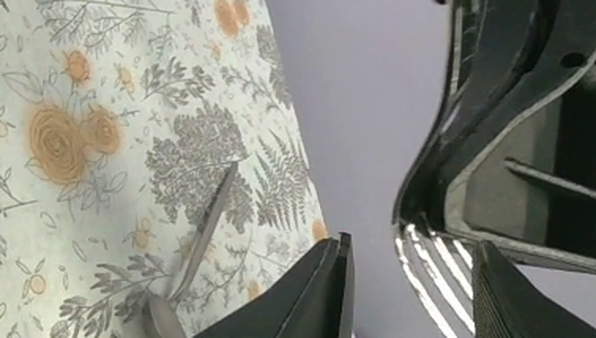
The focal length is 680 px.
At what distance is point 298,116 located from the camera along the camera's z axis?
2.606 ft

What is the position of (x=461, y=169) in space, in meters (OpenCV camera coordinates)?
(0.040, 0.000, 0.163)

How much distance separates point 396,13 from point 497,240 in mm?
610

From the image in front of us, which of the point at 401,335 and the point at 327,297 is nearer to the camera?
the point at 327,297

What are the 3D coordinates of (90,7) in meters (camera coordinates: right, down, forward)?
(-0.125, -0.100, 0.443)

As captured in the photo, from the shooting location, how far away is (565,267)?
20.2 centimetres

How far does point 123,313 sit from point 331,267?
0.30 metres

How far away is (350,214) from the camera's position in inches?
31.18

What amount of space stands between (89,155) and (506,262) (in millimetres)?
327

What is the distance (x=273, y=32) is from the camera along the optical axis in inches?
31.23

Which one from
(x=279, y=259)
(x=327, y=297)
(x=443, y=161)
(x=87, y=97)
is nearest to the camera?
(x=327, y=297)

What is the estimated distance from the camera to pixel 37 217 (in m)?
0.36

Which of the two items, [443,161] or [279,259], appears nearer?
[443,161]

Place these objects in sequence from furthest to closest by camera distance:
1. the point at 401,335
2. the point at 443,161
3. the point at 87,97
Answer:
the point at 401,335
the point at 87,97
the point at 443,161

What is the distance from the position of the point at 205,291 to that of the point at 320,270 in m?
0.37

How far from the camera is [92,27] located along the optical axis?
1.444 ft

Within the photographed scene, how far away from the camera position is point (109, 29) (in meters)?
0.46

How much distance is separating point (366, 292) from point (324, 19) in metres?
0.32

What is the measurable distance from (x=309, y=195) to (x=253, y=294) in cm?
19.1

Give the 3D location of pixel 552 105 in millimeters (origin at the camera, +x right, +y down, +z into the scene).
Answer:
(81, -20, 205)

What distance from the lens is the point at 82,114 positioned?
41.0cm

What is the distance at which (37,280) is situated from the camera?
347mm

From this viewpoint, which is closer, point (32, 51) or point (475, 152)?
point (475, 152)
